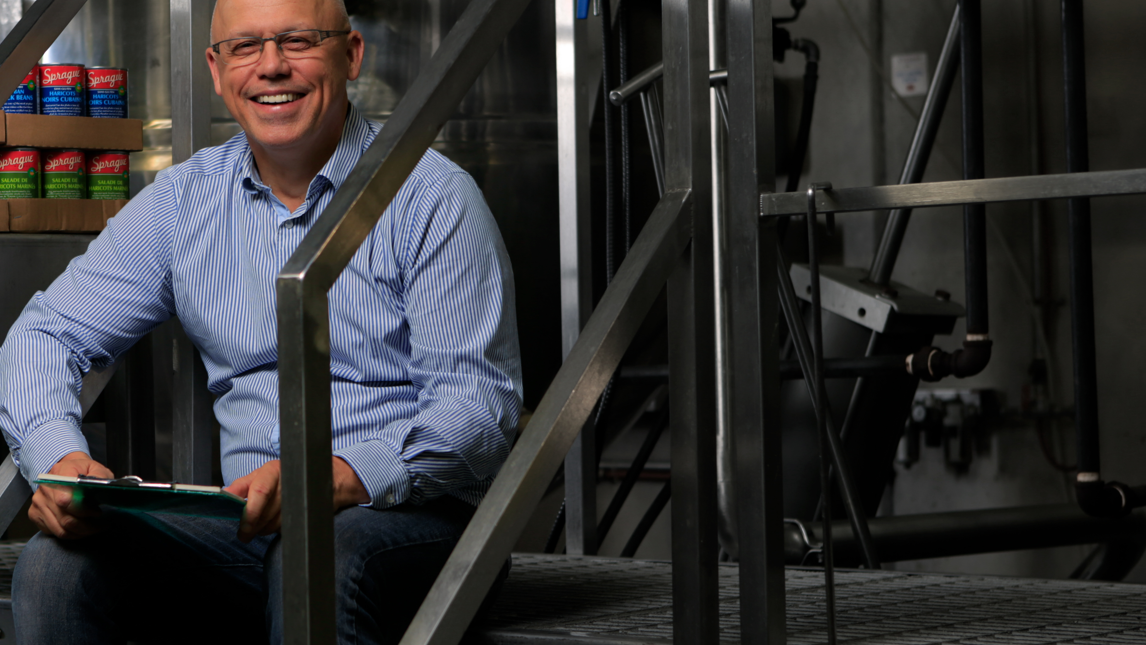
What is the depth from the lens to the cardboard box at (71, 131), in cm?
243.4
